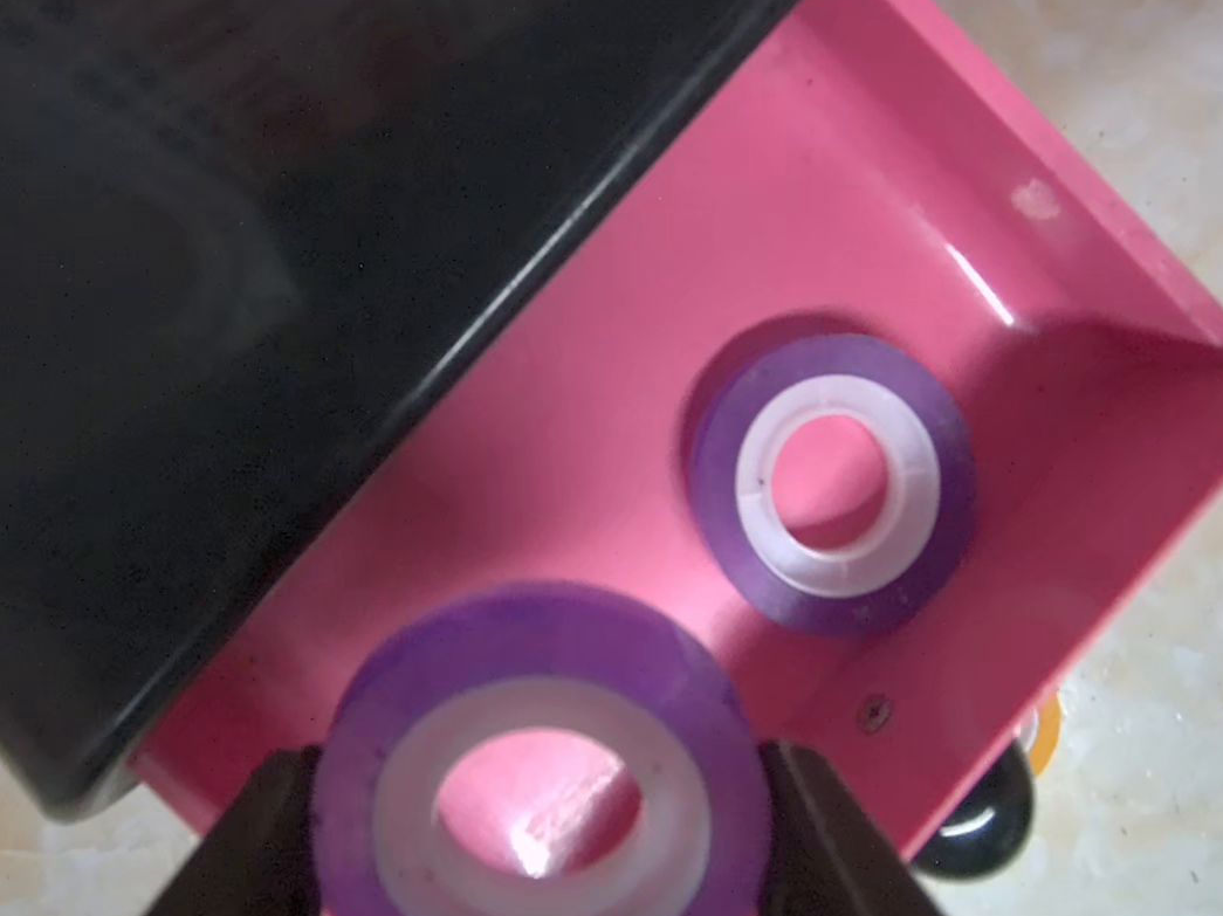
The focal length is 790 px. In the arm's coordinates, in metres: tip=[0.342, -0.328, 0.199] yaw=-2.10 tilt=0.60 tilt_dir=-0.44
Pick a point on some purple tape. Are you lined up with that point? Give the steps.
Purple tape: pixel (536, 629)
Where the gripper would land, going straight down: (532, 789)
Gap right in the picture ≈ 0.002 m
Gap up in the picture ≈ 0.021 m
Picture right, in the arm's axes = (cos(yaw), sin(yaw)) = (cos(-2.10), sin(-2.10)) = (-0.505, -0.863)
Picture up, in the arm's axes = (-sin(yaw), cos(yaw)) = (0.863, -0.505)
Move = gap right * picture right + gap up * picture up = 0.002 * (-0.505, -0.863) + 0.021 * (0.863, -0.505) = (0.017, -0.012) m
New position = tip + move = (0.342, -0.328) + (0.017, -0.012) = (0.359, -0.340) m
Distance to move = sqrt(0.017^2 + (-0.012)^2) = 0.021 m
Lined up (within 0.02 m)? 0.021 >= 0.02, so no
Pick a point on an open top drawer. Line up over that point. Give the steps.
Open top drawer: pixel (798, 197)
Where the gripper would land, going straight down: (532, 789)
Gap right in the picture ≈ 0.050 m
Gap up in the picture ≈ 0.085 m
Picture right, in the arm's axes = (cos(yaw), sin(yaw)) = (cos(-2.10), sin(-2.10)) = (-0.505, -0.863)
Picture up, in the arm's axes = (-sin(yaw), cos(yaw)) = (0.863, -0.505)
Move = gap right * picture right + gap up * picture up = 0.050 * (-0.505, -0.863) + 0.085 * (0.863, -0.505) = (0.048, -0.086) m
New position = tip + move = (0.342, -0.328) + (0.048, -0.086) = (0.390, -0.414) m
Distance to move = sqrt(0.048^2 + (-0.086)^2) = 0.098 m
Lined up to begin with (within 0.02 m)? 0.098 >= 0.02, so no
